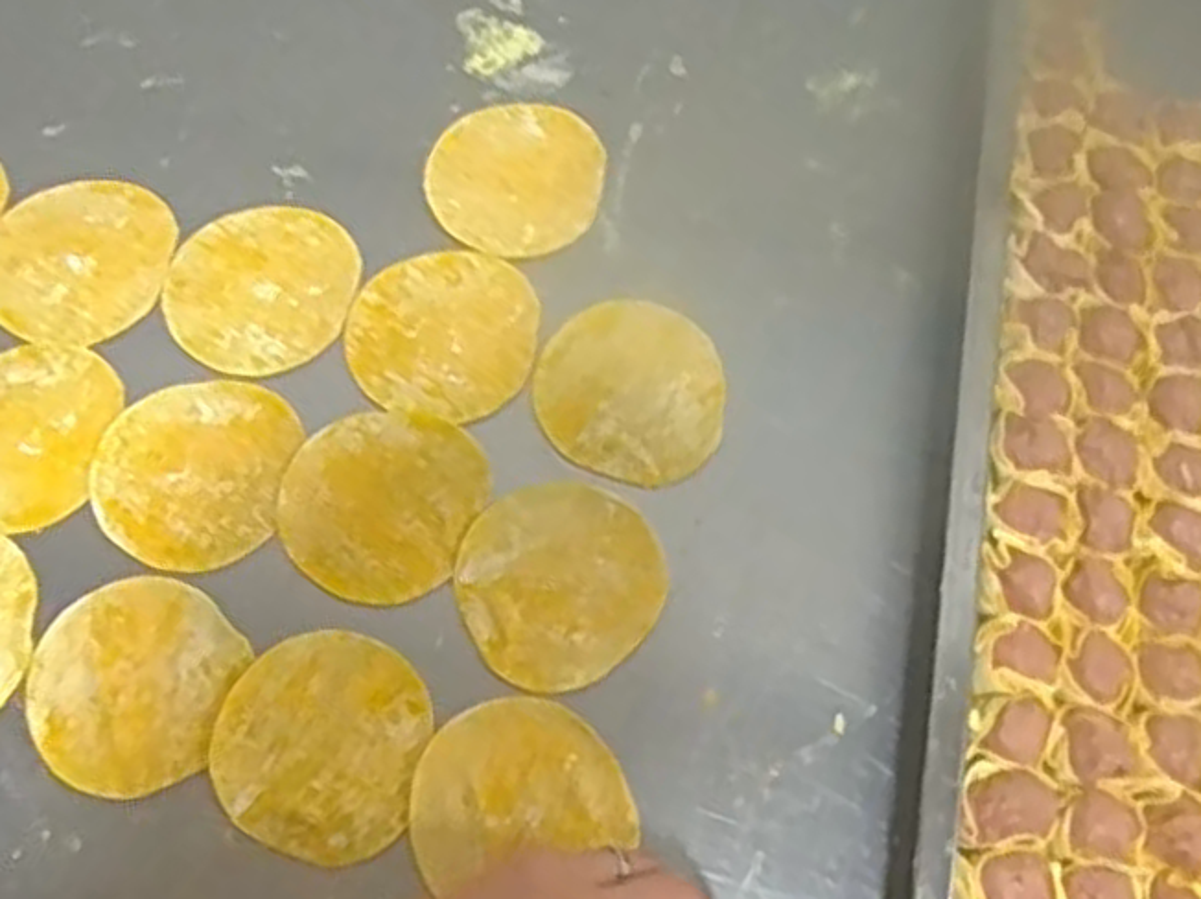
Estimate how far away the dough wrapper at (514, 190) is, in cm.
56.6
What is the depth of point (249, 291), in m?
0.53
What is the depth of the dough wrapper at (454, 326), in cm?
53.1
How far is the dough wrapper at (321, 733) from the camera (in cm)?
46.0
